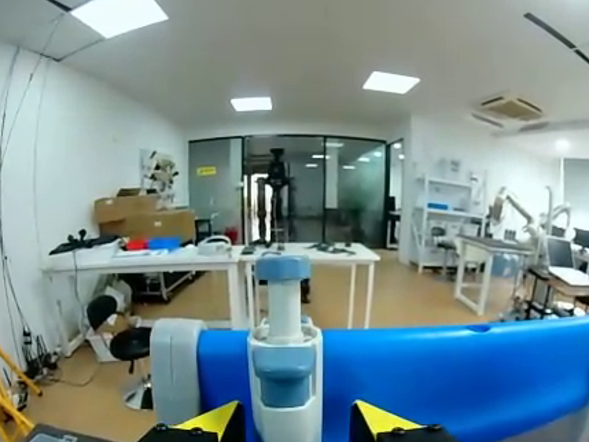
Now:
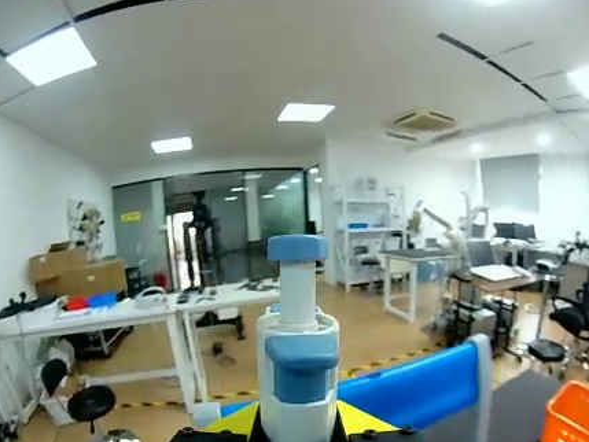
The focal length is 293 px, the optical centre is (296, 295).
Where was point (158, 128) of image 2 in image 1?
[235, 86]
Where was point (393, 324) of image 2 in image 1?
[461, 313]
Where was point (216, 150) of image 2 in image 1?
[297, 113]
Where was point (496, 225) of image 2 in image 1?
[575, 230]
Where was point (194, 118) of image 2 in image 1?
[271, 79]
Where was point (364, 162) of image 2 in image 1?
[449, 142]
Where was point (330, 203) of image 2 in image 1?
[411, 180]
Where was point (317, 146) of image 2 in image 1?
[402, 120]
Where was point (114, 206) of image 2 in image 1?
[190, 160]
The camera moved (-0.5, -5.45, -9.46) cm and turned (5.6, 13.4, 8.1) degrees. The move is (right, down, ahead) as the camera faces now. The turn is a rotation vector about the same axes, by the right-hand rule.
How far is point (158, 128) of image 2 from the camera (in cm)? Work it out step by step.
In image 1: (235, 86)
Lens distortion: too large to triangulate
Depth ≈ 309.4 cm
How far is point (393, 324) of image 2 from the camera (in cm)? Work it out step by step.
In image 1: (461, 313)
Lens distortion: too large to triangulate
Depth ≈ 307.4 cm
